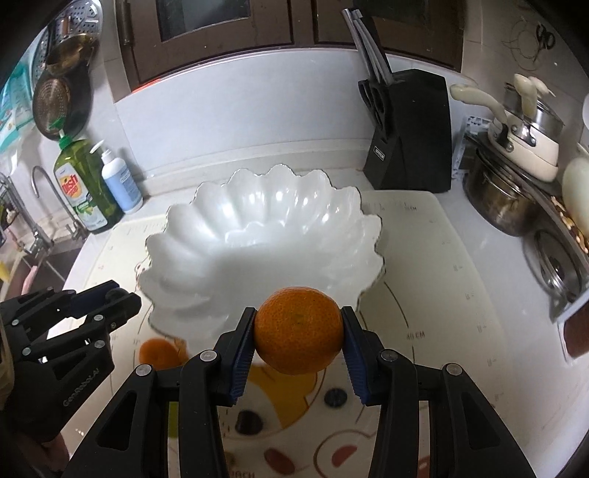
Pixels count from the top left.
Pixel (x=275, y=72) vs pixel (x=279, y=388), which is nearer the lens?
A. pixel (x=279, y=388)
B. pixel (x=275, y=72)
A

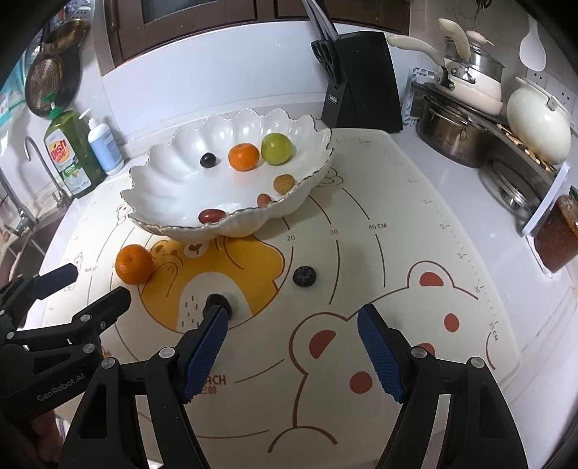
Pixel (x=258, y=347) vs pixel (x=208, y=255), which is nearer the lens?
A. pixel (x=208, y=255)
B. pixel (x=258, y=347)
B

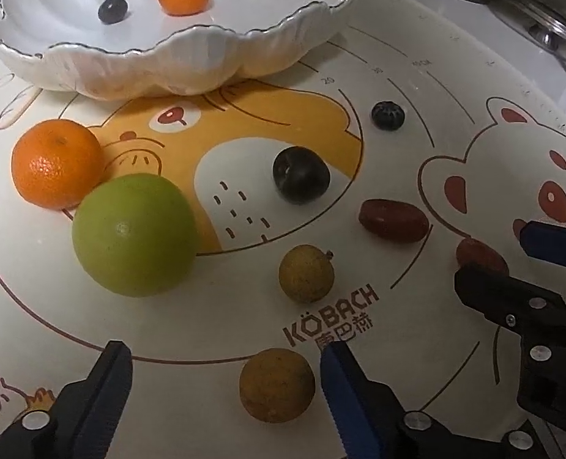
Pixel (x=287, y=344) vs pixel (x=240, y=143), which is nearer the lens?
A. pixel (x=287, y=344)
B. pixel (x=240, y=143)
A

